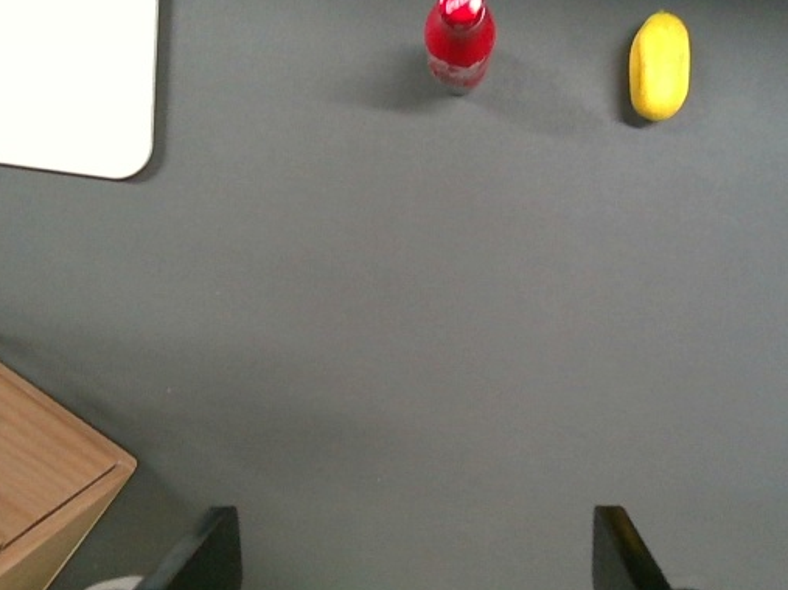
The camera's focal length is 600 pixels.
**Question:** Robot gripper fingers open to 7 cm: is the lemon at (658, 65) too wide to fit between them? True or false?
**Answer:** False

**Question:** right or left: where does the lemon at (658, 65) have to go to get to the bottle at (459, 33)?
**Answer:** Left

